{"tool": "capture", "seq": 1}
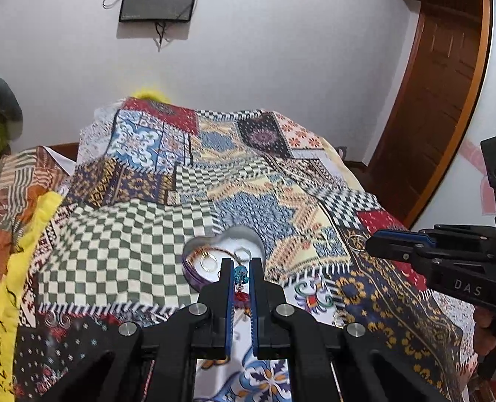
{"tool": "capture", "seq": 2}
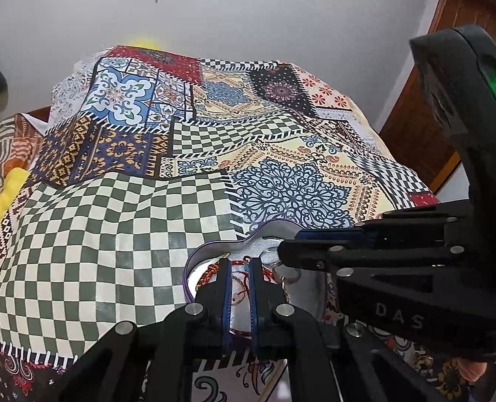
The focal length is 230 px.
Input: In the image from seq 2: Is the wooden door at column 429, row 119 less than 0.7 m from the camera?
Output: No
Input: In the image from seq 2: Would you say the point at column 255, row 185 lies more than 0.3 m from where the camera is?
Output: No
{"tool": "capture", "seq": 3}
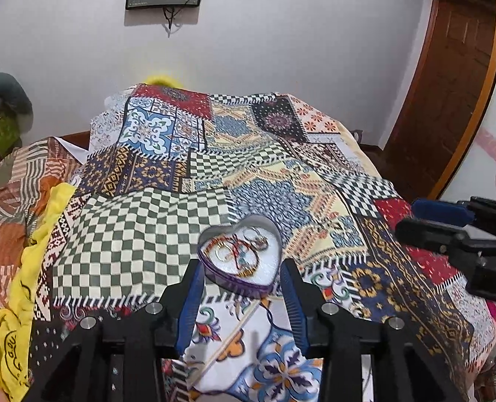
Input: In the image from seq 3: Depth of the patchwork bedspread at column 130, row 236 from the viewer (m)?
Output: 0.254
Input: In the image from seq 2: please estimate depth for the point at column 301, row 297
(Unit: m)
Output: 0.145
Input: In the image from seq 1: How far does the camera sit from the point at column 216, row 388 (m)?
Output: 0.152
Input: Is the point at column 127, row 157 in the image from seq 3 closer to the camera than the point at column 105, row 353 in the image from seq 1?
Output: No
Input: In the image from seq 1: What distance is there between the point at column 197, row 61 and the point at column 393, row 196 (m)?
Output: 1.920
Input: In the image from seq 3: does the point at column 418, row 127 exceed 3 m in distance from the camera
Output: No
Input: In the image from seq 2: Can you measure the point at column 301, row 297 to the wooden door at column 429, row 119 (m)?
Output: 2.021
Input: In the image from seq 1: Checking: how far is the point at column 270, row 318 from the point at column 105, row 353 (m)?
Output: 0.058
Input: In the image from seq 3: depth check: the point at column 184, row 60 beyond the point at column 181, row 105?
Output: Yes
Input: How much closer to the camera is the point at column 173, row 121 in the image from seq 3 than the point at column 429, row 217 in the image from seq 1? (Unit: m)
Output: 0.522
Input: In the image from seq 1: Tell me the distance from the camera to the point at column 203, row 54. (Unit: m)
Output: 1.122
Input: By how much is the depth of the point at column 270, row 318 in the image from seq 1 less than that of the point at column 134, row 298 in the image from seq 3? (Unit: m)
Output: 0.134
